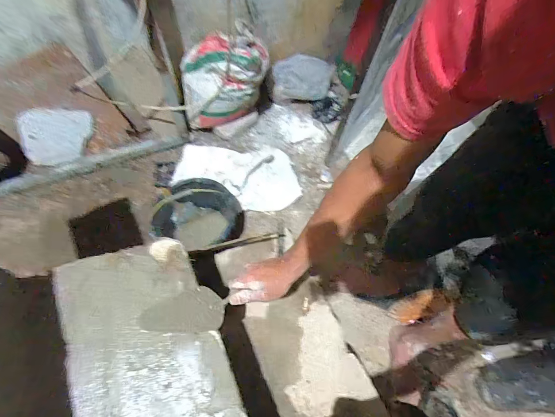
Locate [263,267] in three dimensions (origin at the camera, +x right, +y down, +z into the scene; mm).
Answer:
(-28, 115, 576)

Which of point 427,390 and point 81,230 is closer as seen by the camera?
point 427,390

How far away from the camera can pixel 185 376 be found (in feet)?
1.610

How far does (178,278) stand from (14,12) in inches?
39.16

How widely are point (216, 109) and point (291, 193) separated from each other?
0.468m

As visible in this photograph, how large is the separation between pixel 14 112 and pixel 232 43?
2.789 feet

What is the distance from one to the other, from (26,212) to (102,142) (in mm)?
398

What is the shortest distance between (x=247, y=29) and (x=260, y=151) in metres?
0.460

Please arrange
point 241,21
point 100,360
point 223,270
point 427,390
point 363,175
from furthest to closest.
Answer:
point 241,21 > point 427,390 > point 223,270 > point 100,360 > point 363,175

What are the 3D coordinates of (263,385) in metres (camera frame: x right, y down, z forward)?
(-0.035, 0.423, 0.707)

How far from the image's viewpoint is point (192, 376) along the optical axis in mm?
492

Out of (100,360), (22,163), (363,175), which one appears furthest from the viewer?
(22,163)

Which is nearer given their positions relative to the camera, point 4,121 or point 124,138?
point 4,121

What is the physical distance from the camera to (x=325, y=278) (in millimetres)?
1101

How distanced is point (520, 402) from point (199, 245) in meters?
1.139

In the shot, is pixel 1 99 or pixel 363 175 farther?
pixel 1 99

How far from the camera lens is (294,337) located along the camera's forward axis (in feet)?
2.533

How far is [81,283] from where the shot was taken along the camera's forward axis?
55.9 centimetres

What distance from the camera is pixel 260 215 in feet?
3.971

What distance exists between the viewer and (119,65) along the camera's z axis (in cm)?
109.1

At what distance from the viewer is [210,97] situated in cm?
115.8

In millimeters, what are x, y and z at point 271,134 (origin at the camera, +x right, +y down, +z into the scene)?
(-27, -344, 1391)

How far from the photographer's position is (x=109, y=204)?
3.955ft
